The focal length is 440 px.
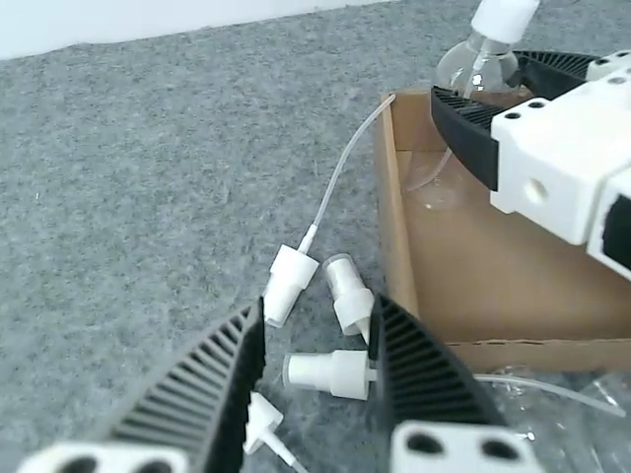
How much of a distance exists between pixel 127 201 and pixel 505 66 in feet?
0.804

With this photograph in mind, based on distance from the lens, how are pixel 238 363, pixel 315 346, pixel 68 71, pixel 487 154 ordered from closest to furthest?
pixel 238 363, pixel 487 154, pixel 315 346, pixel 68 71

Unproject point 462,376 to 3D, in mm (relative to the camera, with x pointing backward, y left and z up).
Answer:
(-104, -34, -32)

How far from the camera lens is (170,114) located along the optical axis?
0.358m

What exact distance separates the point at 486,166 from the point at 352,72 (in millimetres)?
235

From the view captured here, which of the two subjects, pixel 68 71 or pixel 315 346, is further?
pixel 68 71

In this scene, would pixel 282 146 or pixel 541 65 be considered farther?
pixel 282 146

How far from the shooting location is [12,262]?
10.55 inches

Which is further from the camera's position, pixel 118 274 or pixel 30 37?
pixel 30 37

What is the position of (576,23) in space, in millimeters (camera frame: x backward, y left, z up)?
(-405, -237, 197)

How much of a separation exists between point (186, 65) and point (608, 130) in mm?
334

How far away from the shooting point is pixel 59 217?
0.291m

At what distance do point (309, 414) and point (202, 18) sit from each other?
37.9 cm

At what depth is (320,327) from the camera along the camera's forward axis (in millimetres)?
249

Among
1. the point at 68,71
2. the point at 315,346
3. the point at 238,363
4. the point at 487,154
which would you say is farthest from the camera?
the point at 68,71

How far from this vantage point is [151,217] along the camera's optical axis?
292mm

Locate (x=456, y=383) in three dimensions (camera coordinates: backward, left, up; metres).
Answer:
(-0.102, -0.032, -0.033)

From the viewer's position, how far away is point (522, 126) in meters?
0.166

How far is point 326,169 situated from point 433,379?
231mm

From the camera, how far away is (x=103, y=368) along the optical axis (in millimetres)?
236

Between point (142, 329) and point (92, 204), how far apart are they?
10.7 centimetres

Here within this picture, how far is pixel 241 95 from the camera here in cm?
36.9

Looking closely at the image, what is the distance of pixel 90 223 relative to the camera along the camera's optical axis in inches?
11.36
